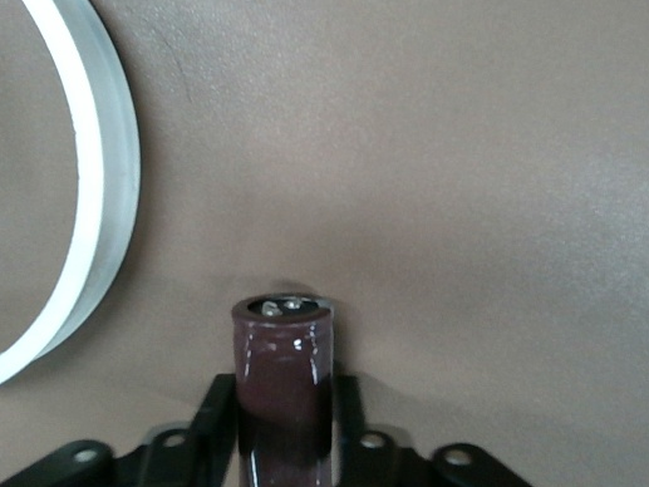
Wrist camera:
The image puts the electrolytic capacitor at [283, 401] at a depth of 0.14m.
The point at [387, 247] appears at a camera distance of 0.15m.
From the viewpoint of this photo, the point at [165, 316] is 0.16m away.
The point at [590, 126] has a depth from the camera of 0.14m.
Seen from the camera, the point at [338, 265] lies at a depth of 0.15m.
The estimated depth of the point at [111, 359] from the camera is 0.17m.
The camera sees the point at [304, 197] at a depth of 0.15m.
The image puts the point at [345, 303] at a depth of 0.16m.
